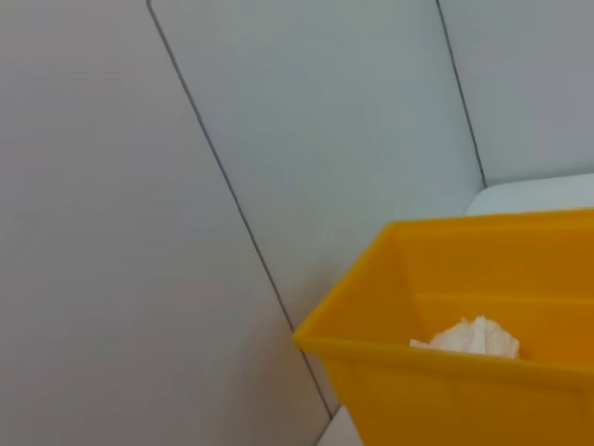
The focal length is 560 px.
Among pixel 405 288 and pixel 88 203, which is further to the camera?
pixel 405 288

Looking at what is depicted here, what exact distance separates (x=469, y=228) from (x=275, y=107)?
15.6cm

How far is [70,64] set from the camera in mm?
282

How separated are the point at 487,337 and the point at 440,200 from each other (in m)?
0.263

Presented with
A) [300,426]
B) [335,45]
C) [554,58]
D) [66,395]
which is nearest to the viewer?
[66,395]

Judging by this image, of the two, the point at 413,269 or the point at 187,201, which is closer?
the point at 187,201

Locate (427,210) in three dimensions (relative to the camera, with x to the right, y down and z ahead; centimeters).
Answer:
(13.9, -1.5, 57.4)

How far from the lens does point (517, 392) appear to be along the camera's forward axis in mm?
256

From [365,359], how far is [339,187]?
18.5cm

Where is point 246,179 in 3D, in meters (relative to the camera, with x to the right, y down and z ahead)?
(-0.029, -0.030, 0.372)

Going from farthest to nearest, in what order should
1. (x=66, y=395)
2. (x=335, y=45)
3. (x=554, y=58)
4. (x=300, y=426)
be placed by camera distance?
(x=554, y=58) → (x=335, y=45) → (x=300, y=426) → (x=66, y=395)

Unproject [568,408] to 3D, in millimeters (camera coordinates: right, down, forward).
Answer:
(119, 78, 244)

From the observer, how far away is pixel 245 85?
1.241 ft

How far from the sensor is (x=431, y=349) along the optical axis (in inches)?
10.79

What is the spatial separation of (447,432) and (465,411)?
2.6 cm

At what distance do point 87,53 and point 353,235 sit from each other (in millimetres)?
252

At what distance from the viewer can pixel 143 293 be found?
0.303 m

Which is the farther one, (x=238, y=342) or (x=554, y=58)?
(x=554, y=58)

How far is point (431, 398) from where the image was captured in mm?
293

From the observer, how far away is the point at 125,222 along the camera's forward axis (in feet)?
0.979

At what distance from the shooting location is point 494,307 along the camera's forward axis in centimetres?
38.5

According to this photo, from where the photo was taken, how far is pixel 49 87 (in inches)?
10.74

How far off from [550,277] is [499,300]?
0.130 feet
